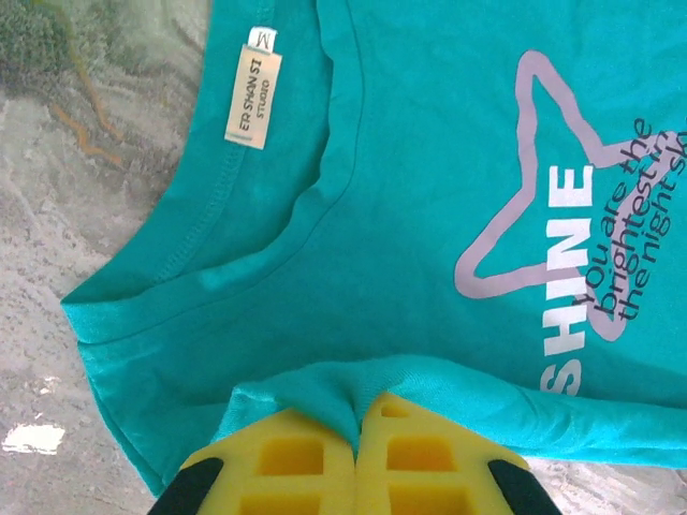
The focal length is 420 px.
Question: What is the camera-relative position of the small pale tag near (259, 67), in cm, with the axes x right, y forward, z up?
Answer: (-3.6, 17.0, 7.8)

